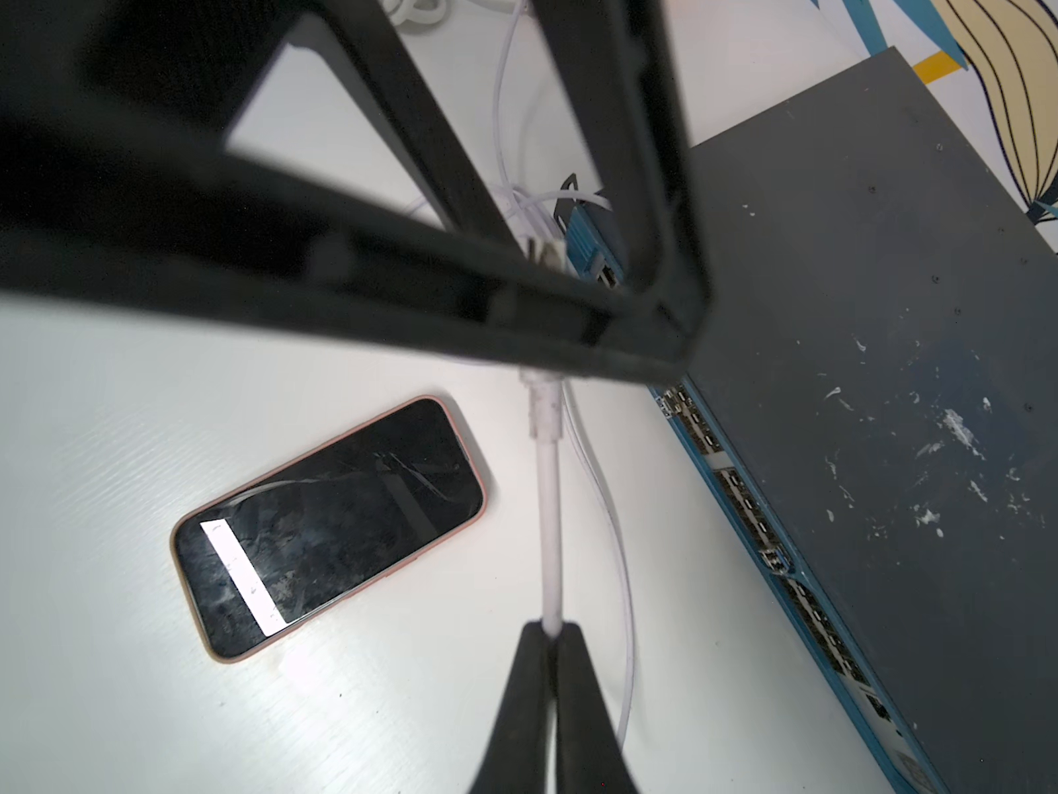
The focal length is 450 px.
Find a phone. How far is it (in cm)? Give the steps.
Pixel: (297, 538)
Edges: (292, 461), (359, 589)
Size in pixels = sqrt((359 - 292)^2 + (589 - 461)^2) = 144 px
Real size ≈ 7.3 cm
Depth = focal length * real size / size in pixels = 450 * 7.3 / 144 = 22.8 cm
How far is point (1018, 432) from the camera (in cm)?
27.3
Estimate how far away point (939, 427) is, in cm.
26.6
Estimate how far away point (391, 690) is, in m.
0.231
